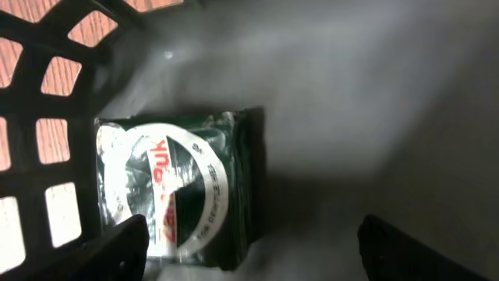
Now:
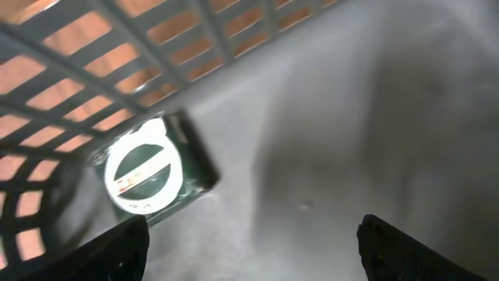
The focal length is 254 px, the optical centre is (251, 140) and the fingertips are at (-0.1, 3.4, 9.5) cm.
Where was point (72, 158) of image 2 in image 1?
[138, 26]
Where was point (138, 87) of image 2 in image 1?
out of view
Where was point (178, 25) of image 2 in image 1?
out of view
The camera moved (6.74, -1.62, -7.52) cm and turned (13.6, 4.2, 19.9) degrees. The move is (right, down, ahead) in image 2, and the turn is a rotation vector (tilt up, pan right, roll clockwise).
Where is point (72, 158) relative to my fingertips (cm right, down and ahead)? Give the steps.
In image 1: (138, 26)
Lens distortion: small
Without the rotation = (138, 26) rotated by (-13.6, -4.2, -19.9) degrees = (101, 135)
Shift in x = 101 - 72 = 29 px
Pixels from centre = 101 - 251 = -150 px
Depth = (focal length * move right - pixels from centre * move ahead) / shift = (254 * 6.74 - (-150) * (-7.52)) / 29 = (1711.96 - 1128) / 29 = 583.96 / 29 = 20.1 cm
Right of the camera ~ -14.4 cm
Down from the camera ~ 1.4 cm
Offset = (right, down, depth) - fingertips = (-14.4, 1.4, 20.1) - (-0.1, 3.4, 9.5) = (-14.3, -2.0, 10.6) cm
Would the fingertips close on that exact spot? no
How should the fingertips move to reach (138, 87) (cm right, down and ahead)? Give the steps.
In image 1: out of view, so can't triangulate
Depth by eye ~ 16.5 cm
Right of the camera = (x - centre x) * depth / focal length = (138 - 251) * 16.5 / 254 = -7.3 cm
Down from the camera = (y - centre y) * depth / focal length = (87 - 140) * 16.5 / 254 = -3.4 cm
Offset = (right, down, depth) - fingertips = (-7.3, -3.4, 16.5) - (-0.1, 3.4, 9.5) = (-7.2, -6.8, 7.0) cm
Would the fingertips close on that exact spot? no
